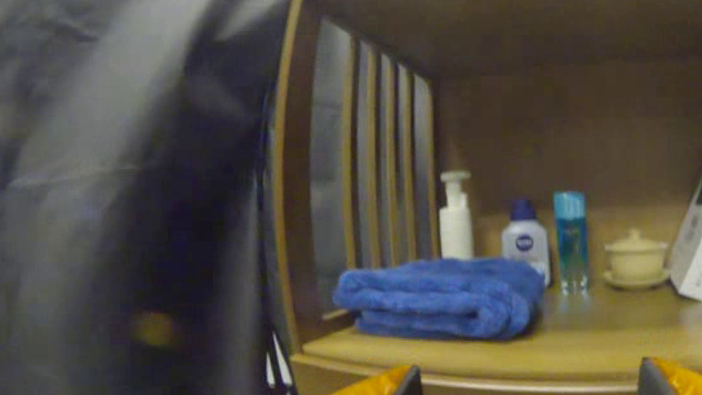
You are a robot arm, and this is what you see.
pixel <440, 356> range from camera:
30 cm
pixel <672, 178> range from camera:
47 cm
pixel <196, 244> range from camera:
73 cm
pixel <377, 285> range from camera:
38 cm
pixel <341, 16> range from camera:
45 cm
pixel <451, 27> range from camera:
47 cm
